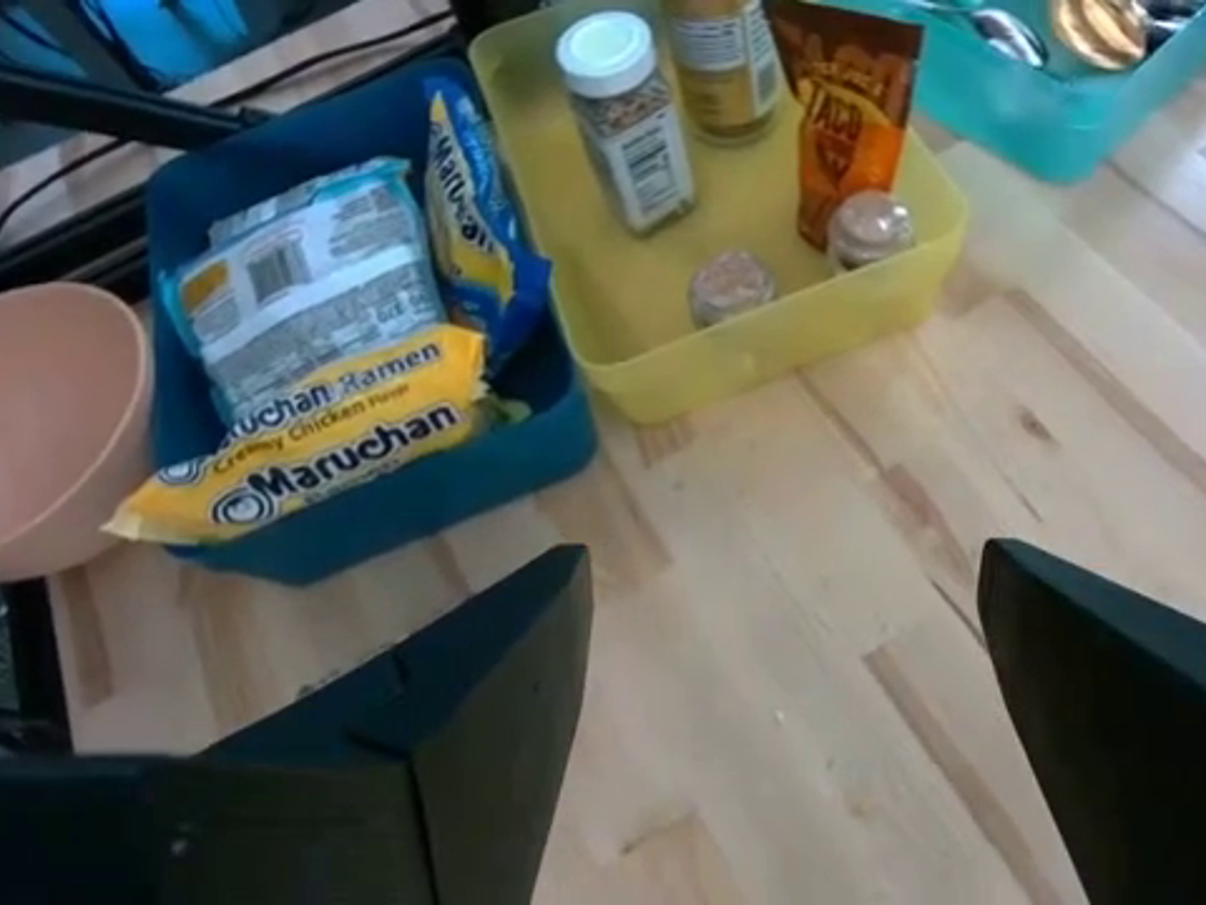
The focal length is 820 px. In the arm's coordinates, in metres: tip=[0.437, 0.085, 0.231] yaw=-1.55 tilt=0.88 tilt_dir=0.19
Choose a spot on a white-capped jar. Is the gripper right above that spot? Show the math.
White-capped jar: at (621, 99)
Where the gripper would land: (878, 785)
Offset right in the image ≈ -0.088 m
Offset up in the image ≈ 0.282 m
Image right, in the arm's axes = (cos(yaw), sin(yaw)) = (cos(-1.55), sin(-1.55)) = (0.021, -1.000)
Image up, in the arm's axes = (-sin(yaw), cos(yaw)) = (1.000, 0.021)
Move = offset right × image right + offset up × image up = -0.088 × (0.021, -1.000) + 0.282 × (1.000, 0.021) = (0.280, 0.094) m
Target = tip + move = (0.437, 0.085) + (0.280, 0.094) = (0.717, 0.179) m
Length of the move = √(0.280² + 0.094²) = 0.295 m
Lined up (within 0.02 m)? 0.295 ≥ 0.02, so no
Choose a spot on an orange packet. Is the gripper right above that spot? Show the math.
Orange packet: at (850, 51)
Where the gripper would land: (878, 785)
Offset right in the image ≈ 0.017 m (as if seen from straight overhead; perspective puts the point's pixel left of the landing spot)
Offset up in the image ≈ 0.282 m
Image right, in the arm's axes = (cos(yaw), sin(yaw)) = (cos(-1.55), sin(-1.55)) = (0.021, -1.000)
Image up, in the arm's axes = (-sin(yaw), cos(yaw)) = (1.000, 0.021)
Move = offset right × image right + offset up × image up = 0.017 × (0.021, -1.000) + 0.282 × (1.000, 0.021) = (0.282, -0.011) m
Target = tip + move = (0.437, 0.085) + (0.282, -0.011) = (0.719, 0.074) m
Length of the move = √(0.282² + (-0.011)²) = 0.282 m
Lined up (within 0.02 m)? 0.282 ≥ 0.02, so no
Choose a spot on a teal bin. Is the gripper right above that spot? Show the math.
Teal bin: at (1051, 114)
Where the gripper would land: (878, 785)
Offset right in the image ≈ 0.112 m
Offset up in the image ≈ 0.303 m
Image right, in the arm's axes = (cos(yaw), sin(yaw)) = (cos(-1.55), sin(-1.55)) = (0.021, -1.000)
Image up, in the arm's axes = (-sin(yaw), cos(yaw)) = (1.000, 0.021)
Move = offset right × image right + offset up × image up = 0.112 × (0.021, -1.000) + 0.303 × (1.000, 0.021) = (0.305, -0.106) m
Target = tip + move = (0.437, 0.085) + (0.305, -0.106) = (0.742, -0.021) m
Length of the move = √(0.305² + (-0.106)²) = 0.323 m
Lined up (within 0.02 m)? 0.323 ≥ 0.02, so no
